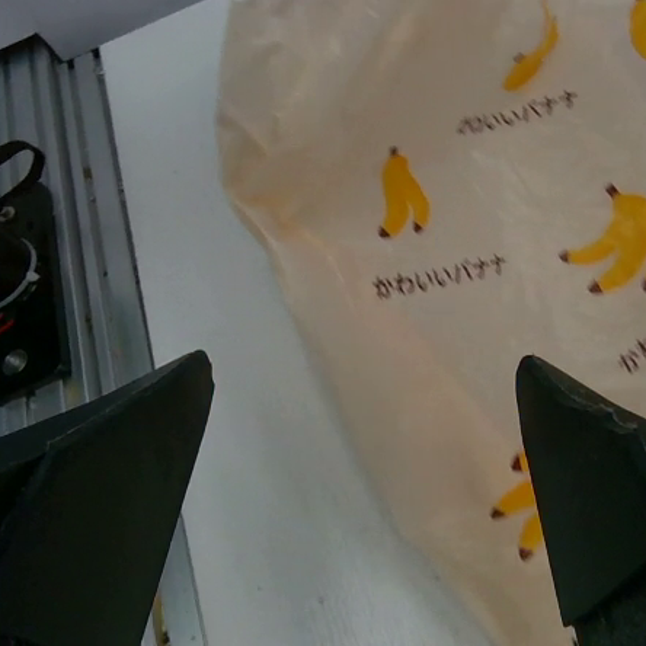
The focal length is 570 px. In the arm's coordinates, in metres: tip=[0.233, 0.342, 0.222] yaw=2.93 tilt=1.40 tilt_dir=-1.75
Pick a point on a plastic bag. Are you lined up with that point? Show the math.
Plastic bag: at (610, 201)
Going straight down, the gripper lands at: (439, 505)
Offset right in the image ≈ 0.123 m
Offset up in the image ≈ 0.186 m
Image right, in the arm's axes = (cos(yaw), sin(yaw)) = (cos(2.93), sin(2.93)) = (-0.978, 0.210)
Image up, in the arm's axes = (-sin(yaw), cos(yaw)) = (-0.210, -0.978)
Move = offset right × image right + offset up × image up = 0.123 × (-0.978, 0.210) + 0.186 × (-0.210, -0.978) = (-0.159, -0.156) m
Target = tip + move = (0.233, 0.342) + (-0.159, -0.156) = (0.074, 0.186) m
Length of the move = √((-0.159)² + (-0.156)²) = 0.223 m
Lined up (within 0.02 m)? 0.223 ≥ 0.02, so no
